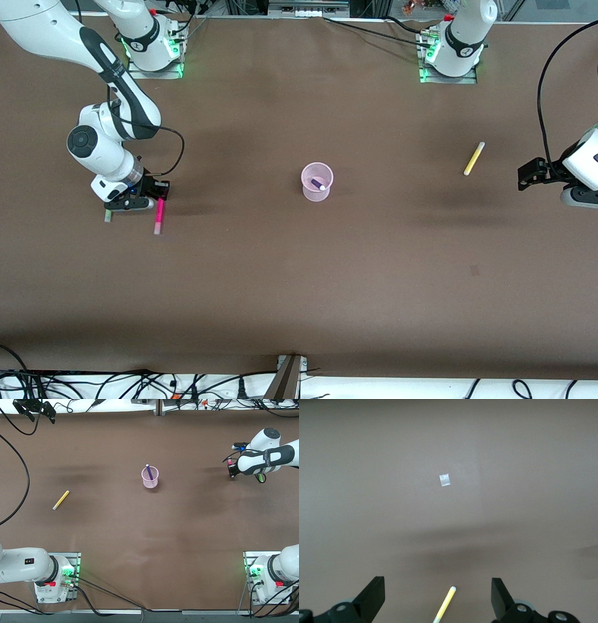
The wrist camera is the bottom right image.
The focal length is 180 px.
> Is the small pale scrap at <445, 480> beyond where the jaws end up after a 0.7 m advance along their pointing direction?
nope
